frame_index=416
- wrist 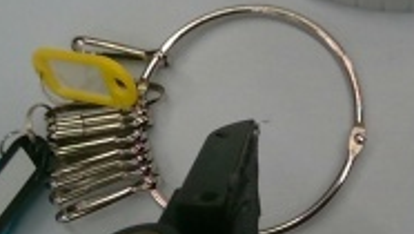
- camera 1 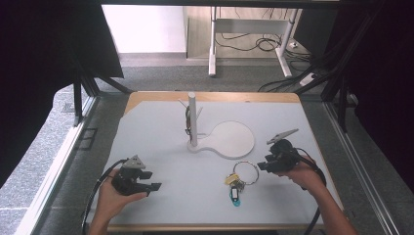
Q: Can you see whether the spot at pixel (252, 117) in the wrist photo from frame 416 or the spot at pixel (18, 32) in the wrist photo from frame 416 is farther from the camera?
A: the spot at pixel (18, 32) in the wrist photo from frame 416
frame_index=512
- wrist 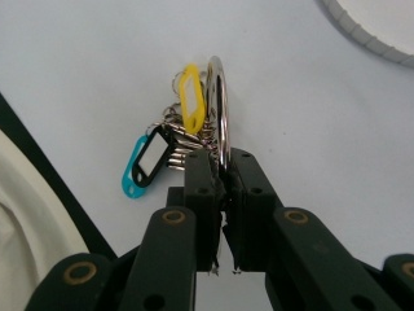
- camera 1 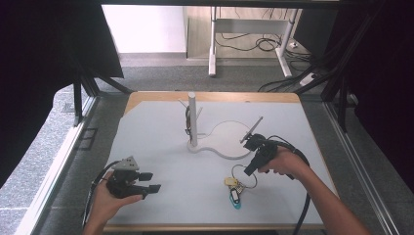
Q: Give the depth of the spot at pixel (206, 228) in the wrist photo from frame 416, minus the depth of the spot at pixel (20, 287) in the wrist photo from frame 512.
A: -20.7 centimeters
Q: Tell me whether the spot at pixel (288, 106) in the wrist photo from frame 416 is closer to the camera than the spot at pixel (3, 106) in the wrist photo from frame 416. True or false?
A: true
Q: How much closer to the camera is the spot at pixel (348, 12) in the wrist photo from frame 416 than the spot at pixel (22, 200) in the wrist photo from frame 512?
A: 11.4 centimeters
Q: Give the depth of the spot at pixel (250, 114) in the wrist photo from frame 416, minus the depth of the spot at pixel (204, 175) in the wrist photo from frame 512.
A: 9.3 centimeters
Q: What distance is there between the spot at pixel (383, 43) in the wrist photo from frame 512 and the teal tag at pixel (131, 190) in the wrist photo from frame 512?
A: 17.7 centimeters
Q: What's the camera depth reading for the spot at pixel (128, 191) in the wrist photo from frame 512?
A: 20.5 centimeters
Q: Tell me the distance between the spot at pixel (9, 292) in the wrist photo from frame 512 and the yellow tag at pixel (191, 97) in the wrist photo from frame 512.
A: 28.2 centimeters
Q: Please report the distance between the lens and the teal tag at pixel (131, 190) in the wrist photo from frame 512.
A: 20.5 centimeters
